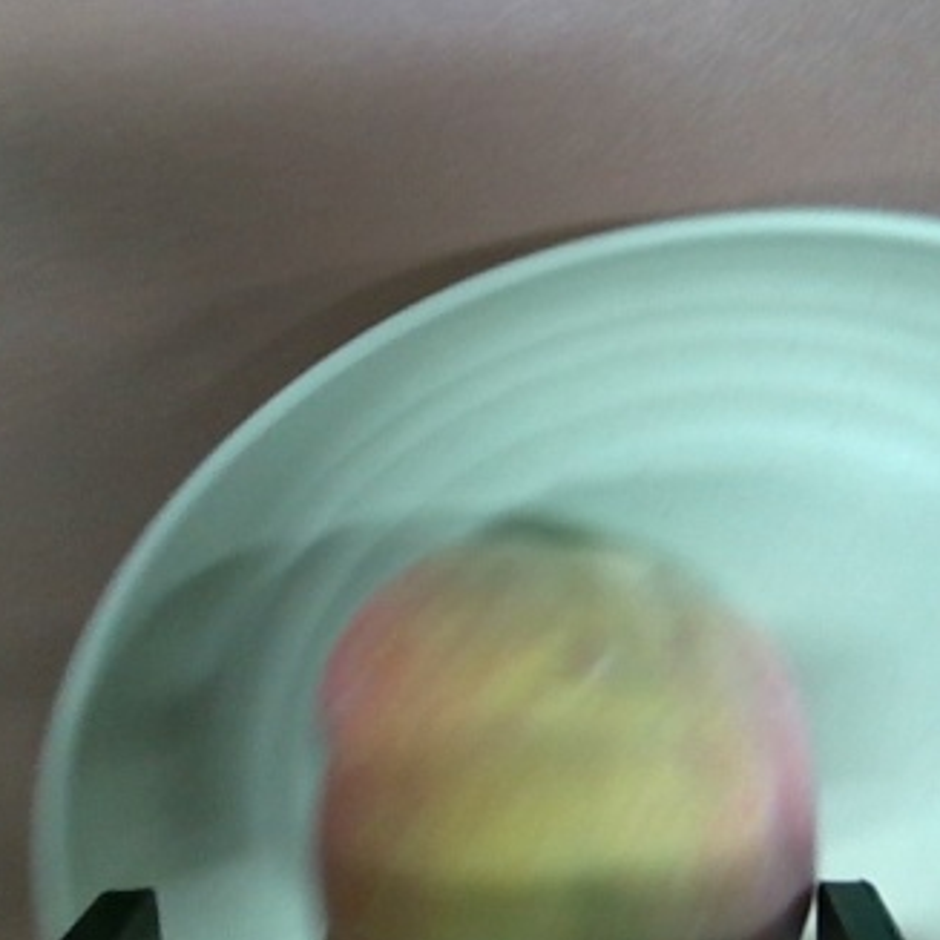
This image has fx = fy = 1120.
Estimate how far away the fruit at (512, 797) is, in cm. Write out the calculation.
Actual size ≈ 6.6 cm
Opposite edges: (323, 797), (812, 797)
Size in pixels = 812 − 323 = 489 px
Depth = focal length × actual size ÷ size in pixels = 1120 × 6.6 ÷ 489 = 15.1 cm
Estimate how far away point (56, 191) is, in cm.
16.4
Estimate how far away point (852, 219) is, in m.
0.165
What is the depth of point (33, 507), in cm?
18.2
